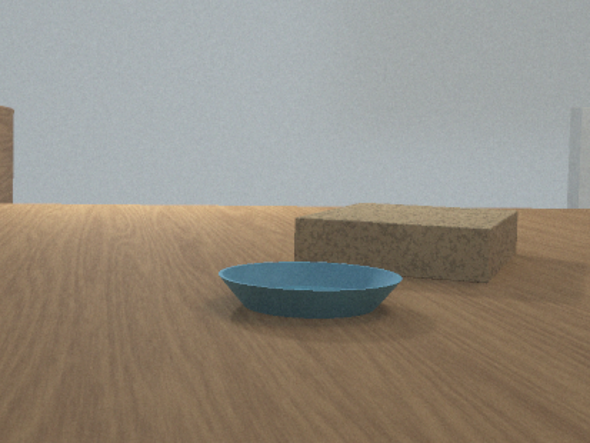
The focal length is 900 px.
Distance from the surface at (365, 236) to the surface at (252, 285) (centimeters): 20.5
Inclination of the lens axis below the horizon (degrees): 5
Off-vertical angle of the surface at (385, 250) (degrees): 0
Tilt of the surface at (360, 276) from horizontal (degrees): 50
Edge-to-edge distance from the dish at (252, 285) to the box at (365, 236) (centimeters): 8.9
